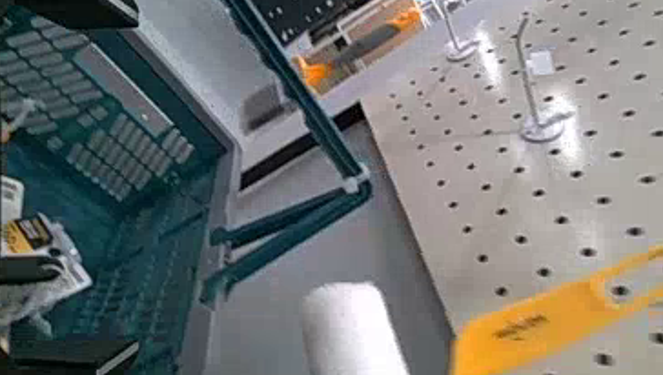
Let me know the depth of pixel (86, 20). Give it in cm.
11.9 centimeters
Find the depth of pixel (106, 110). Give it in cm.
35.5 centimeters
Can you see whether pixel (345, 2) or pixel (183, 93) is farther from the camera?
Pixel (345, 2)
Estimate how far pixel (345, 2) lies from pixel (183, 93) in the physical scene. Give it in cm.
457.5 centimeters
